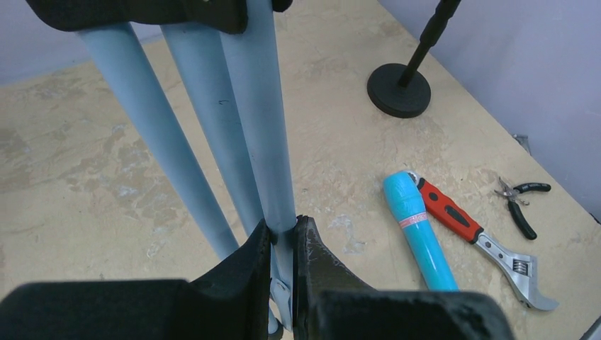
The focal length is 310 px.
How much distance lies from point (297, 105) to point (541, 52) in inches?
15.01

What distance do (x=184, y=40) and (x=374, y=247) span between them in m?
0.362

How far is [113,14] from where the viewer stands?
0.077m

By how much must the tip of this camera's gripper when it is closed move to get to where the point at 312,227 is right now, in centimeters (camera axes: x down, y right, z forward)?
(-0.2, 1.1, -2.1)

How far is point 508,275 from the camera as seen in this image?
39.7 cm

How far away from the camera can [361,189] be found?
0.435 meters

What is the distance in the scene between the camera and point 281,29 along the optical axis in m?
0.557

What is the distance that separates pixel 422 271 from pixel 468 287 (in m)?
0.070

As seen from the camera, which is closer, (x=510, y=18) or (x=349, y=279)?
(x=349, y=279)

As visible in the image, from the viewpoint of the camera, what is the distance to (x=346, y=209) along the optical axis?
419 millimetres

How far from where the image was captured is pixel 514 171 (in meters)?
0.482

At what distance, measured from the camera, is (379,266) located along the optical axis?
390 mm

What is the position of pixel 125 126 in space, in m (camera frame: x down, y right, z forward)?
(-0.066, -0.257, 0.432)

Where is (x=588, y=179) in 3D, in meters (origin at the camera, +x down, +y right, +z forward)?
(0.011, 0.452, 0.481)

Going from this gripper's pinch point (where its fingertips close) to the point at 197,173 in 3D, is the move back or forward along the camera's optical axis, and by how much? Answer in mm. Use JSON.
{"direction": "back", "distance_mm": 31}

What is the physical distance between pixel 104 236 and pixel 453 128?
20.94 inches

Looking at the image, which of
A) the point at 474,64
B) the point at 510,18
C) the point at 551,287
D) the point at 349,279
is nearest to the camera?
the point at 349,279

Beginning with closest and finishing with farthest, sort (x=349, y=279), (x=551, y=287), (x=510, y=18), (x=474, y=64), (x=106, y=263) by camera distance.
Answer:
(x=349, y=279) < (x=106, y=263) < (x=551, y=287) < (x=510, y=18) < (x=474, y=64)

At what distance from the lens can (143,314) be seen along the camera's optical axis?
0.102 ft

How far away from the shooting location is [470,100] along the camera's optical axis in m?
0.537

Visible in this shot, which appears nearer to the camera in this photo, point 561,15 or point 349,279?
point 349,279

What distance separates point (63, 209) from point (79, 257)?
68mm

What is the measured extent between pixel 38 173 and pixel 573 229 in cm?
74.9

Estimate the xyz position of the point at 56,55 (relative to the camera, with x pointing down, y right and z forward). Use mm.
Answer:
(-183, -388, 470)

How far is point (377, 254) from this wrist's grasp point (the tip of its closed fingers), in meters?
0.281

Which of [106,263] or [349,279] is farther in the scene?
[106,263]

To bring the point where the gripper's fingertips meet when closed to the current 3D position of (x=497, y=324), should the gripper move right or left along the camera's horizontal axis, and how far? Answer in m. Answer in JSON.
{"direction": "right", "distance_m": 0.027}
